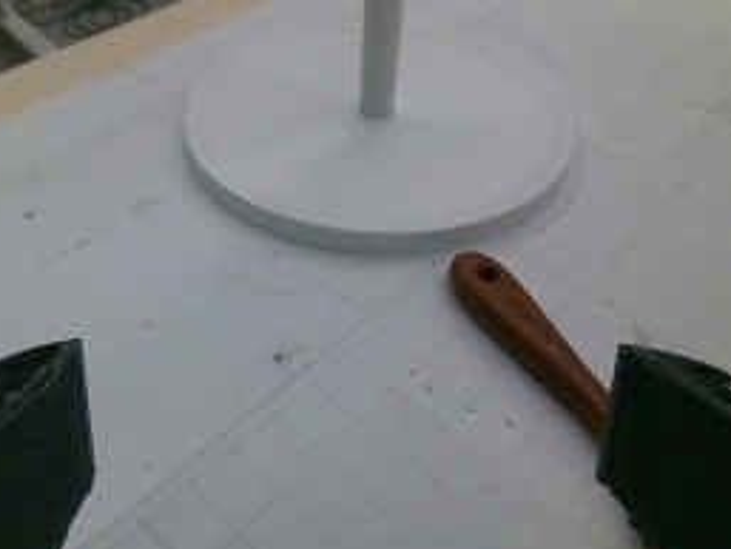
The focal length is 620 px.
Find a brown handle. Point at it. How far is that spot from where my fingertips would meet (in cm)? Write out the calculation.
Where the fingertips would meet: at (337, 382), depth ≈ 11.4 cm
Brown handle: at (496, 300), depth ≈ 24.5 cm
Ahead = object depth - fingertip depth = 24.5 - 11.4 = 13.1 cm
Right of the fingertips ≈ 7.4 cm
Down from the fingertips ≈ -2.4 cm
Distance = √(ahead² + right² + down²) = √(13.1² + 7.4² + (-2.4)²) = 15.2 cm
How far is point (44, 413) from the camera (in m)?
0.081
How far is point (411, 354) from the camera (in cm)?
24.5
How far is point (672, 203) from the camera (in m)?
0.299
